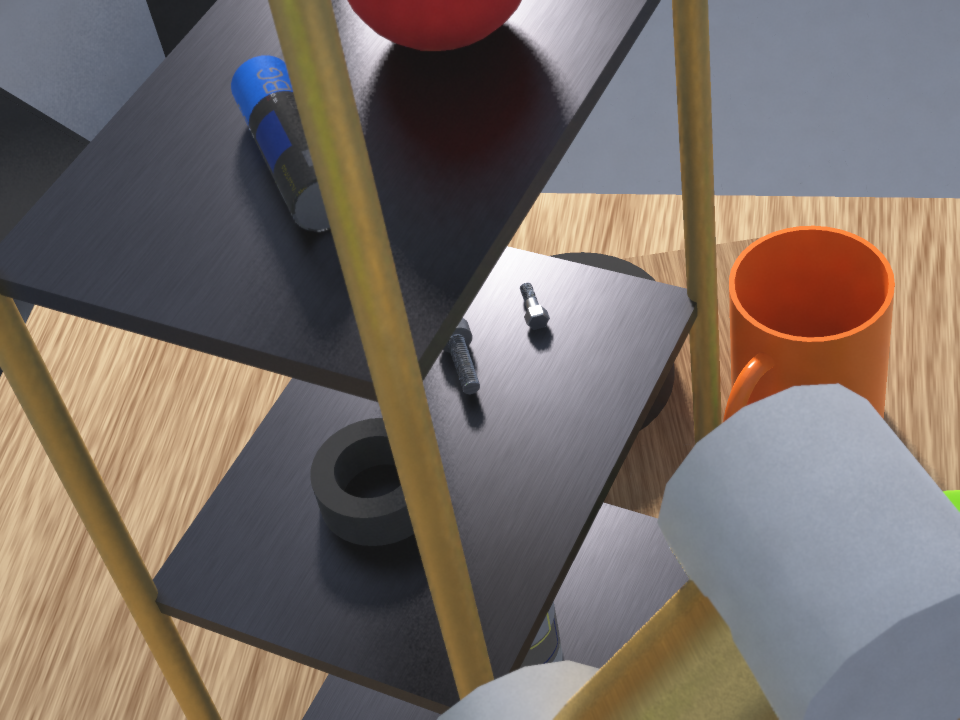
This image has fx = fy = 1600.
what is distance of the spot at pixel 627,564 to the camera
Answer:
0.845m
Work out how far the battery at 280,136 is from the camera's viewpoint.
Answer:
0.501m
Tell me which of the bolt at 463,357 and the spot at pixel 866,676 sits nearer to the lens.
Answer:
the spot at pixel 866,676
How far away does the spot at pixel 871,252 sit from the point where this was shot?
Answer:
0.836m
From the camera, how far is the spot at pixel 893,355?
Answer:
0.929m
Has the spot at pixel 545,637 got more than 1.7m of space between it and the camera? Yes or no?
Answer:
no
Looking at this photo, is the spot at pixel 516,675 or the spot at pixel 40,201 farther from where the picture was taken?
Answer:
the spot at pixel 40,201
Let me check the distance from the bolt at 463,357 to the battery at 280,136.
Answer:
0.211m
